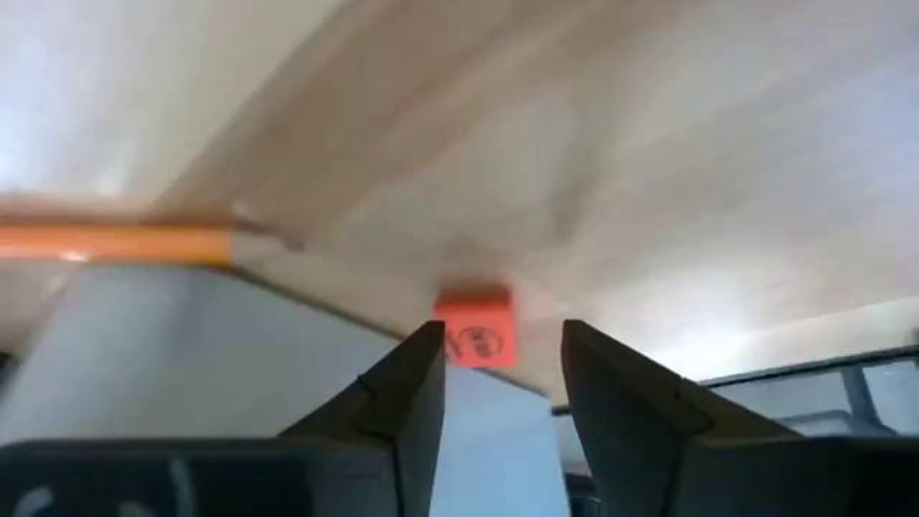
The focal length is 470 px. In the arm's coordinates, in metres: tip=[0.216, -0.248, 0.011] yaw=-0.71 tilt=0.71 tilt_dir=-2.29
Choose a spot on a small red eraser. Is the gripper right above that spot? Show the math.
Small red eraser: pixel (474, 322)
Spot straight below the gripper: (504, 310)
Gap right in the image ≈ -0.007 m
Gap up in the image ≈ -0.004 m
Image right, in the arm's axes = (cos(yaw), sin(yaw)) = (cos(-0.71), sin(-0.71)) = (0.758, -0.652)
Image up, in the arm's axes = (-sin(yaw), cos(yaw)) = (0.652, 0.758)
Move = gap right × image right + gap up × image up = -0.007 × (0.758, -0.652) + (-0.004) × (0.652, 0.758) = (-0.008, 0.002) m
Target = tip + move = (0.216, -0.248) + (-0.008, 0.002) = (0.208, -0.246) m
Length of the move = √((-0.008)² + 0.002²) = 0.008 m
Lined up (within 0.02 m)? 0.008 < 0.02, so yes
